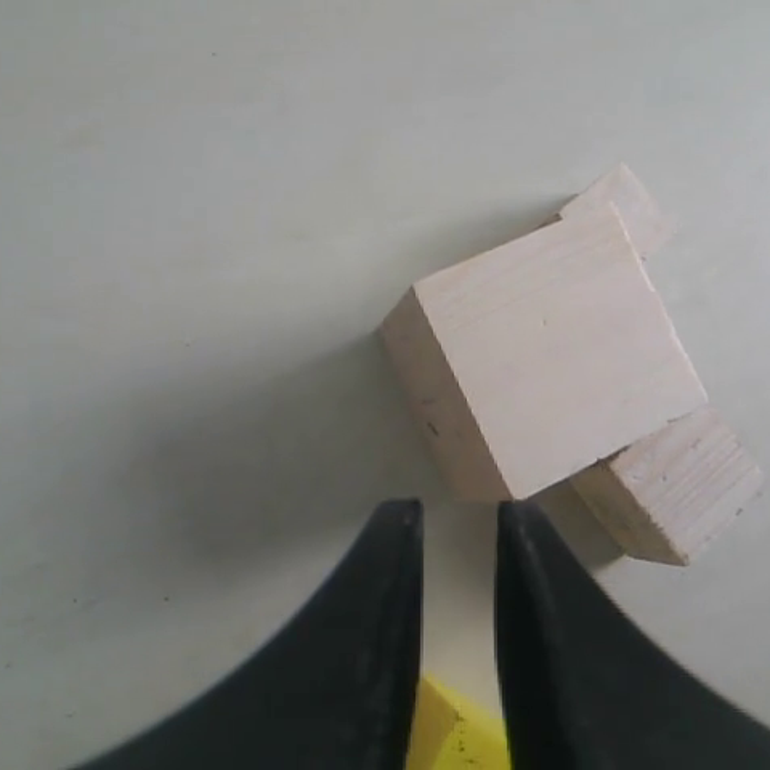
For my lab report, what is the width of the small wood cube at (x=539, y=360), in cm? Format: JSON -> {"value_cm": 10.1}
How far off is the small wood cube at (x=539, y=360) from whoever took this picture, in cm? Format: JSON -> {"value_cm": 25.8}
